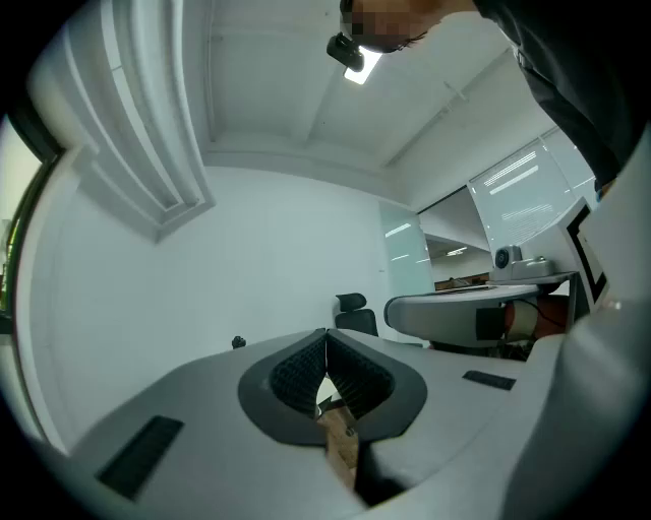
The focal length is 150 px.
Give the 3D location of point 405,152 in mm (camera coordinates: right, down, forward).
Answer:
(1256, -1702, 2030)

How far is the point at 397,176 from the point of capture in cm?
226.1

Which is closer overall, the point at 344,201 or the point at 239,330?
the point at 239,330

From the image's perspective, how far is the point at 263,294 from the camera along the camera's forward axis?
1.23 metres

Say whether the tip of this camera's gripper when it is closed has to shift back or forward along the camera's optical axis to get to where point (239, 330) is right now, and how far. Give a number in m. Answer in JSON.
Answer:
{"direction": "forward", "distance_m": 0.989}

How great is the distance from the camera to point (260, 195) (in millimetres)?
1350

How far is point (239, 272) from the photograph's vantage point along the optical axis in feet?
3.88

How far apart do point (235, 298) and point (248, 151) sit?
5.118 ft

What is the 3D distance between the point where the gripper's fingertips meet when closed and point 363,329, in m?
1.42

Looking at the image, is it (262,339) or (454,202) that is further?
(454,202)

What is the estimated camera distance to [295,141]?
166.2cm

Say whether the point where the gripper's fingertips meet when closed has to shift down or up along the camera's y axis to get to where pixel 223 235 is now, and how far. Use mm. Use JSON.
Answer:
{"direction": "up", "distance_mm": 254}

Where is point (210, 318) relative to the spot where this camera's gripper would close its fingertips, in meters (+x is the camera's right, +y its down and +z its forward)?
(-0.958, 0.436, 0.914)

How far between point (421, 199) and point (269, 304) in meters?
2.40

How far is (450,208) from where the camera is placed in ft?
8.19

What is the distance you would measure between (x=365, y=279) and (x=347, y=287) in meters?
0.24

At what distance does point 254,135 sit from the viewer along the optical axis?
1474mm

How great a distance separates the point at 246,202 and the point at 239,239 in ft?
1.18

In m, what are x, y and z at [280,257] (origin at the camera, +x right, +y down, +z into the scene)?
(-0.417, -0.008, 1.330)

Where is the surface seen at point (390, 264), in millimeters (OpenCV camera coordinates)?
(747, 75, 1750)

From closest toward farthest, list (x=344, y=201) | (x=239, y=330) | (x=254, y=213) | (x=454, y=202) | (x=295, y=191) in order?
(x=239, y=330)
(x=254, y=213)
(x=295, y=191)
(x=344, y=201)
(x=454, y=202)

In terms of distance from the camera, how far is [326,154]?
1.79m

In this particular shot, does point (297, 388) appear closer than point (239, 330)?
Yes

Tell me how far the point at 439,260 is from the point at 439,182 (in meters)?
2.24

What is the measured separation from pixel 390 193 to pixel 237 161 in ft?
6.62

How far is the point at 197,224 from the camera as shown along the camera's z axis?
1097 mm

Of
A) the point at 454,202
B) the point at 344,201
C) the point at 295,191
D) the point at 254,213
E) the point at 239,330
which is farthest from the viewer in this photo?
the point at 454,202
